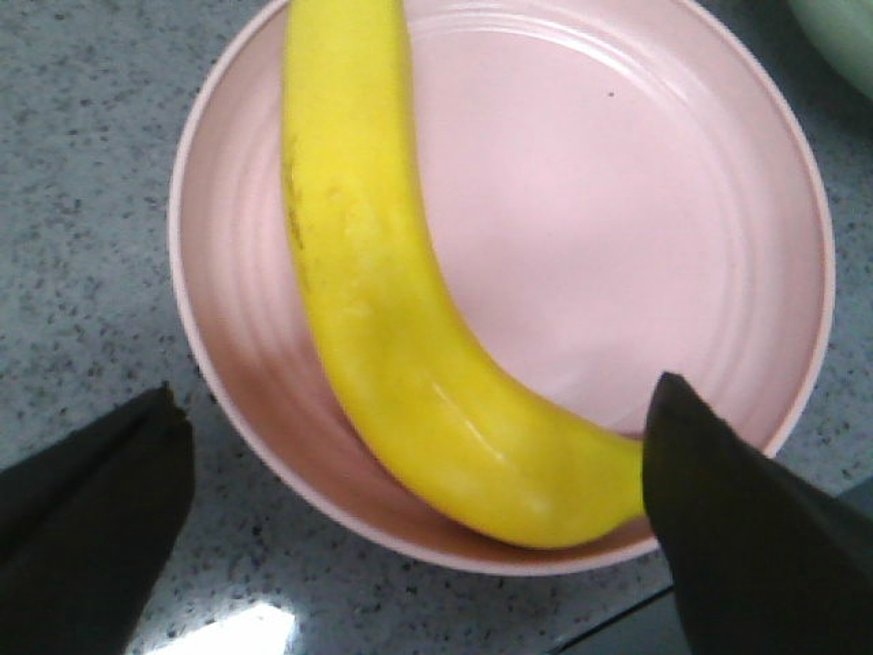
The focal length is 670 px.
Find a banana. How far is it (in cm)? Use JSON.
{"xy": [367, 273], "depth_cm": 17.0}
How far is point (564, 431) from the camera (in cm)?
17.2
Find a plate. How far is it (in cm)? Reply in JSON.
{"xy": [614, 232], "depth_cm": 22.4}
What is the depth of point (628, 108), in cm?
23.5
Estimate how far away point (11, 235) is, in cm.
20.4
